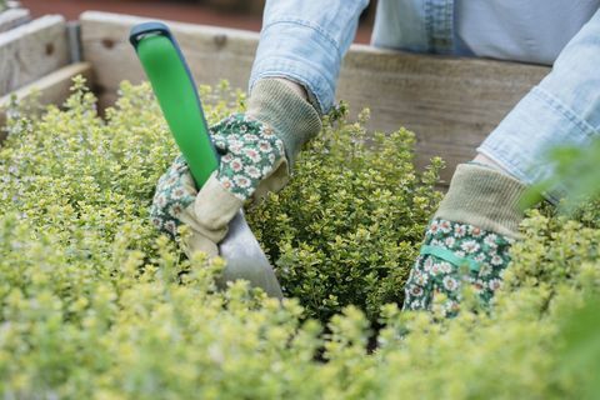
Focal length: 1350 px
Would you mind estimating how wide the glove cuff seen at (484, 200) is? Measure in centimetres. Round it.
7
I'm trying to figure out if the wooden plank seen at (363, 83) or the garden trowel is closer to the camera. Which?
garden trowel
